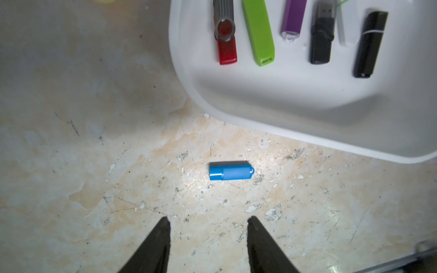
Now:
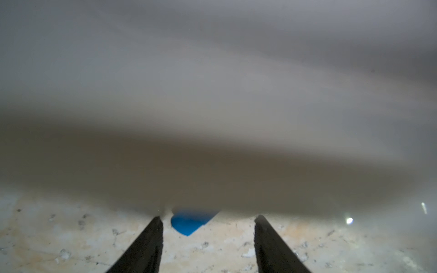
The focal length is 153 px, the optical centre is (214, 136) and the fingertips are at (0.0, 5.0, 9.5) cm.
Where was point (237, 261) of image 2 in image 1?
[241, 215]
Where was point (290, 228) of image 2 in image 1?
[271, 192]
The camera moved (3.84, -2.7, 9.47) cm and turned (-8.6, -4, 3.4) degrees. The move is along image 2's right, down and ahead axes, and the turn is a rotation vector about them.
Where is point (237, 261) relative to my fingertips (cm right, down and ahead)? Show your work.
Same point in image 1: (241, 215)
Lens distortion: small
With the camera's turn undone = (241, 215) rotated by (8.6, 4, -3.4) degrees = (254, 187)
Shift in y = 187 - 261 = -74 px
Pixels from centre = 187 - 136 = 51 px
Depth = (focal length * move down - pixels from centre * move ahead) / shift = (153 * (-2.7) - 51 * 9.47) / (-74) = (-413.1 - 482.97) / (-74) = -896.07 / (-74) = 12.1 cm
Right of the camera: about 1.8 cm
Down from the camera: about 9.3 cm
Offset = (right, down, depth) - fingertips = (1.8, 9.3, 12.1) - (0.0, 5.0, 9.5) = (1.8, 4.3, 2.6) cm
Would closing now pinch that exact spot? no
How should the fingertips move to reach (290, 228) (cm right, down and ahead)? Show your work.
Same point in image 1: (271, 192)
Lens distortion: small
With the camera's turn undone = (271, 192) rotated by (8.6, 4, -3.4) degrees = (283, 165)
Shift in y = 165 - 228 = -63 px
Pixels from centre = 165 - 136 = 29 px
Depth = (focal length * move down - pixels from centre * move ahead) / shift = (153 * (-2.7) - 29 * 9.47) / (-63) = (-413.1 - 274.63) / (-63) = -687.73 / (-63) = 10.9 cm
Right of the camera: about 5.4 cm
Down from the camera: about 6.2 cm
Offset = (right, down, depth) - fingertips = (5.4, 6.2, 10.9) - (0.0, 5.0, 9.5) = (5.4, 1.2, 1.4) cm
Would closing now pinch that exact spot? no
